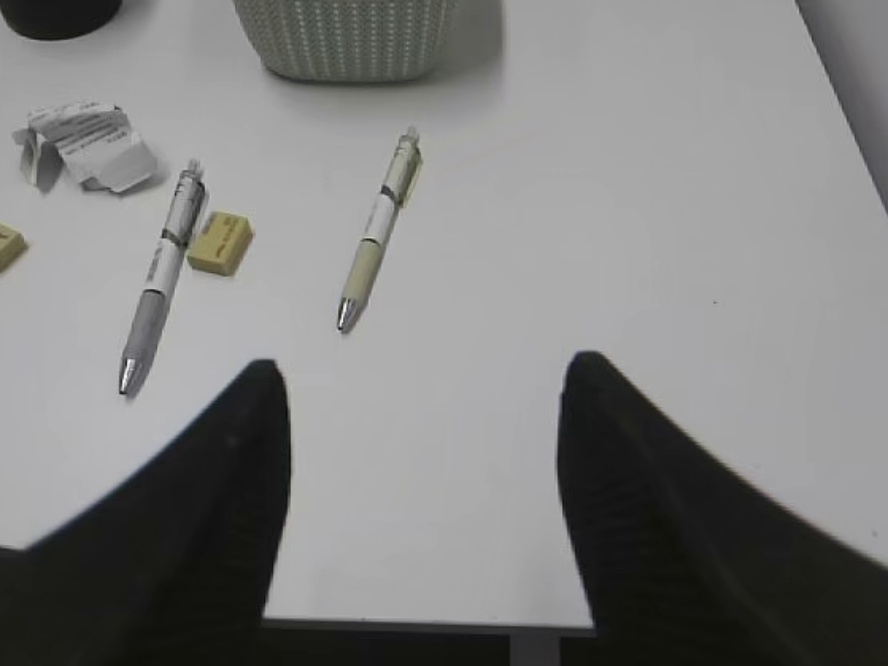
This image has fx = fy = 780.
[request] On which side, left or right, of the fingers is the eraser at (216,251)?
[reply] left
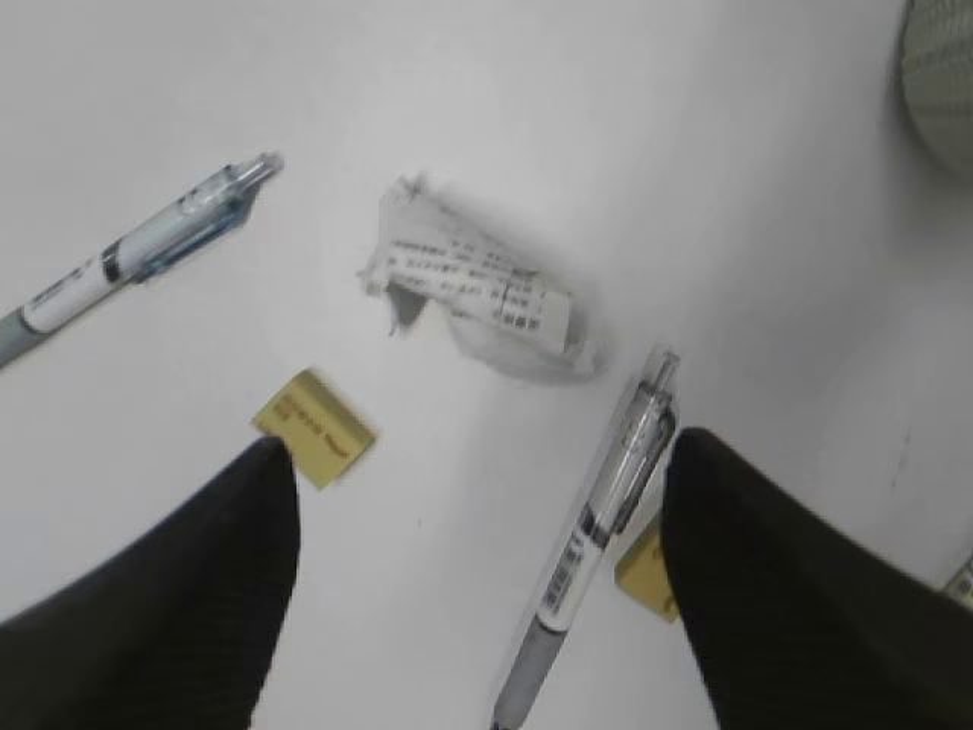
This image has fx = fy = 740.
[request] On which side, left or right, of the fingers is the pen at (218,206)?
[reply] left
